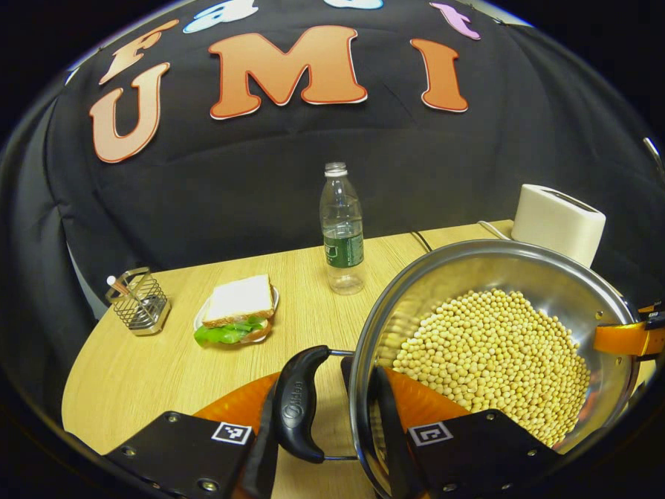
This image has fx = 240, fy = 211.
Is the gap between the camera and the spot at (x=305, y=335) smaller than 50cm? Answer yes or no.
Answer:
yes
Is it the spot at (x=378, y=339) or the spot at (x=484, y=252) that's farther from the camera?
Answer:
the spot at (x=484, y=252)
Looking at this photo, is the spot at (x=272, y=405) farther from the camera than the spot at (x=405, y=312)? Answer yes or no.
Answer:
no
Check if the spot at (x=449, y=390) is closer to camera than the spot at (x=281, y=352). Answer yes or no.
Answer:
yes
Distance between the spot at (x=272, y=405) and the spot at (x=378, y=339) please
Roughly is fine.
Answer:
8cm
